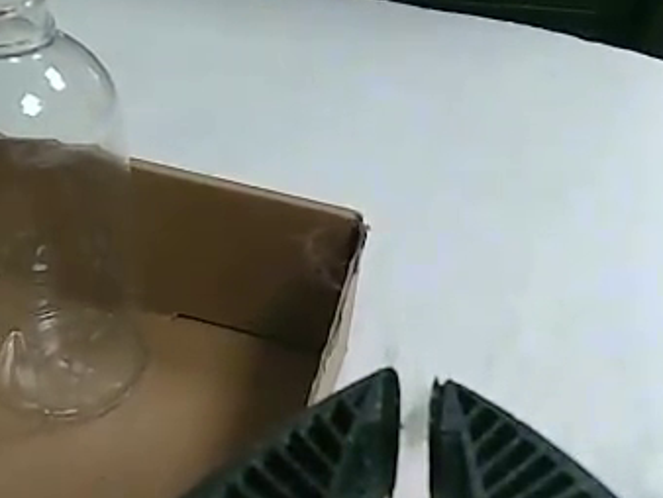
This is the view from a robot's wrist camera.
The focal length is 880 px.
Which one is closer to the lens, the spot at pixel (344, 114) or the spot at pixel (77, 318), in this image? Return JSON. Answer: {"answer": "spot at pixel (77, 318)"}
Checking: how far is the spot at pixel (614, 471) from my camera right now? Use metres. No need to be exact. Return JSON. Answer: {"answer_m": 0.25}
Nearer to camera: the spot at pixel (363, 71), or the spot at pixel (89, 204)? Return JSON. Answer: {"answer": "spot at pixel (89, 204)"}
From the camera's point of view, which is nearer: the spot at pixel (71, 232) or the spot at pixel (522, 316)? Return JSON. Answer: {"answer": "spot at pixel (71, 232)"}
Work out how far the spot at pixel (614, 471) is from the spot at pixel (522, 316). Use metres. No need to be exact. Return JSON. Answer: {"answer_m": 0.07}
